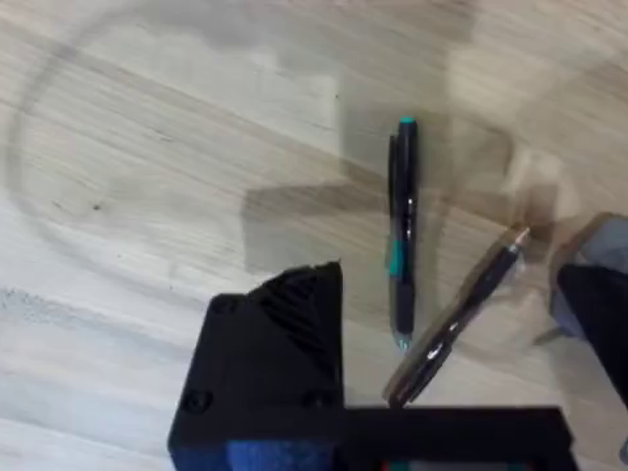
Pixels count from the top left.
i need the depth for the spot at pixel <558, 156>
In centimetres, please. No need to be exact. Its depth is about 27 cm.
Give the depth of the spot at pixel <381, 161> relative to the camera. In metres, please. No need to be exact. Close to 0.27 m.
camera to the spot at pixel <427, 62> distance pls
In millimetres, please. About 251 mm.
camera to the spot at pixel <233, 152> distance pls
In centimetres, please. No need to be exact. I'd estimate 26 cm.
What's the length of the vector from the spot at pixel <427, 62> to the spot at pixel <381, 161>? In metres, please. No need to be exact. approx 0.06 m
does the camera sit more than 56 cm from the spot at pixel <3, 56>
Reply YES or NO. NO.
